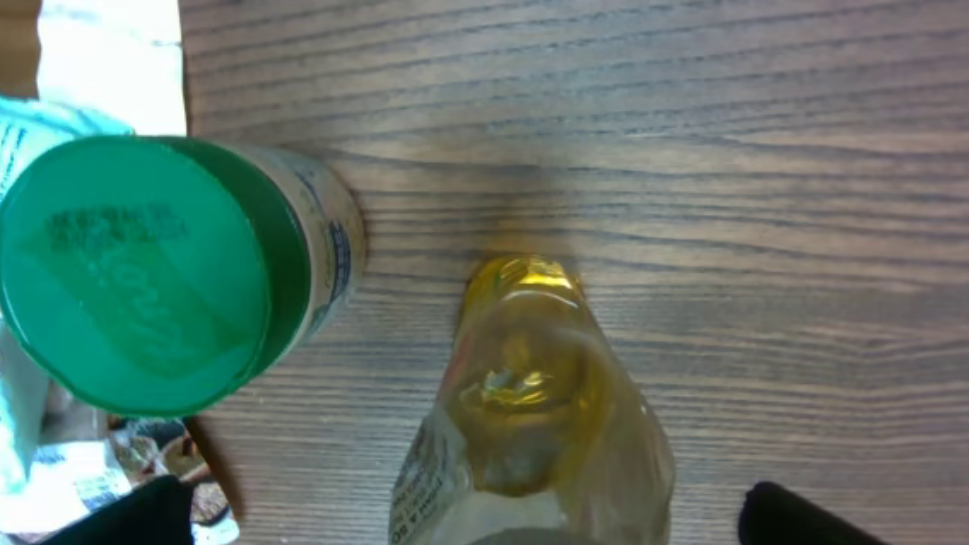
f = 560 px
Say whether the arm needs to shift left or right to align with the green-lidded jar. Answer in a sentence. With the gripper as reference, the green-lidded jar sits to the left.
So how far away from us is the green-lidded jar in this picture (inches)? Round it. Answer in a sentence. The green-lidded jar has a depth from the camera of 5 in.
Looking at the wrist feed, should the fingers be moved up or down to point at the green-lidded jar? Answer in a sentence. In the camera picture, the vertical way to aim at the green-lidded jar is up.
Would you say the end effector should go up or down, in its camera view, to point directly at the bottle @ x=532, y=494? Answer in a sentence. For the jaws to point directly at the bottle @ x=532, y=494, the camera frame direction is up.
